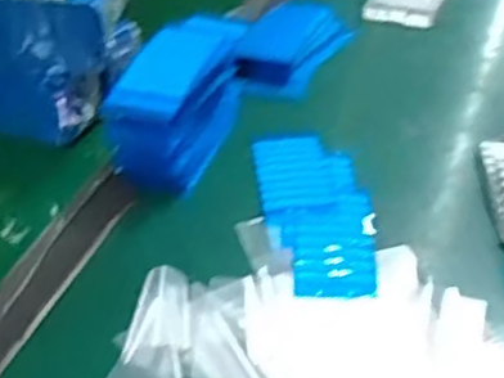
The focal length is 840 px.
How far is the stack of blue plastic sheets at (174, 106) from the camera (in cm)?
65.0
